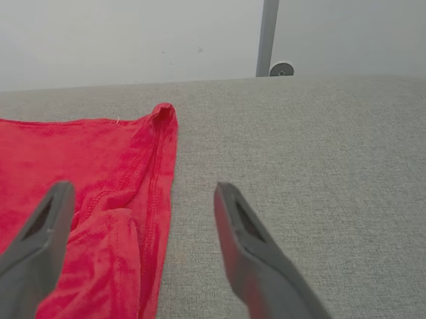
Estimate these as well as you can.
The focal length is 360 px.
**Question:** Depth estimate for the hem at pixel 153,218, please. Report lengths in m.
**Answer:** 0.240 m

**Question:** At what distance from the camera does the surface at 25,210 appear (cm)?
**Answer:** 23.6 cm

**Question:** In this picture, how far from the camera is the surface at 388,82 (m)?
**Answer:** 0.406 m

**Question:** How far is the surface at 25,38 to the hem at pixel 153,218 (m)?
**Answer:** 0.484 m

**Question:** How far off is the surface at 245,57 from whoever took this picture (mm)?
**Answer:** 633 mm

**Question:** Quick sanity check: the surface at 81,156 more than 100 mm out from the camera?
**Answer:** yes

